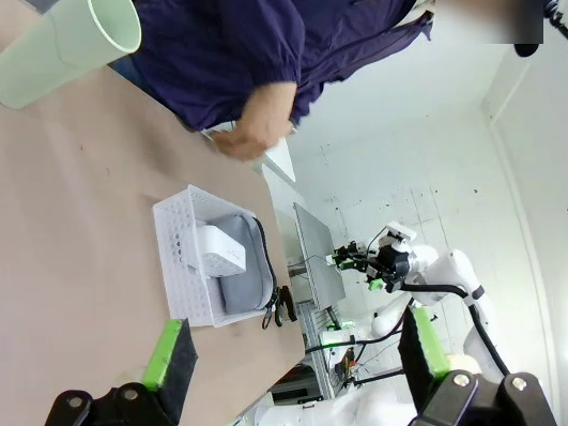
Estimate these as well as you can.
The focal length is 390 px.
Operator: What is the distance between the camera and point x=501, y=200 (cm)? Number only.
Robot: 324.9
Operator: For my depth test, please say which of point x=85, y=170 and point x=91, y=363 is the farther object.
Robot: point x=85, y=170
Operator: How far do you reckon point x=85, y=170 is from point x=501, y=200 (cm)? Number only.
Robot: 362.1
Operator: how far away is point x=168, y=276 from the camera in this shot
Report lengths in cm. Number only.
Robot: 55.5
